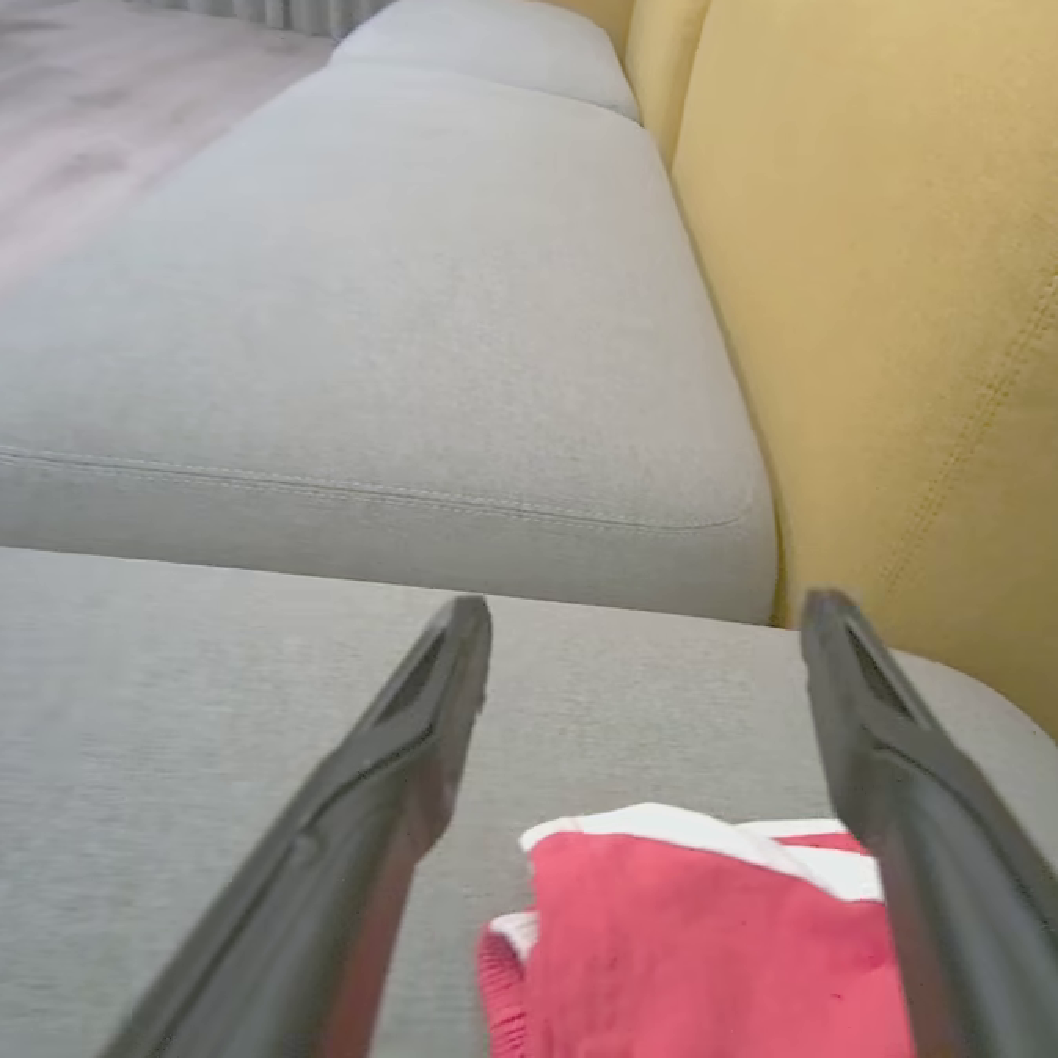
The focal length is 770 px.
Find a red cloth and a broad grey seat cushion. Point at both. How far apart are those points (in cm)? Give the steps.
Red cloth: at (715, 937), depth ≈ 20.9 cm
Broad grey seat cushion: at (364, 369), depth ≈ 50.0 cm
Offset in the image plane ≈ 29.9 cm
Depth offset = 50.0 − 20.9 = 29.1 cm
Total distance = √(offset in the image plane² + depth offset²) = √(29.9² + 29.1²) = 41.7 cm
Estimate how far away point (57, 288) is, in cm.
52.2
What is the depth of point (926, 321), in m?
0.43
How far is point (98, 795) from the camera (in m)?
0.24
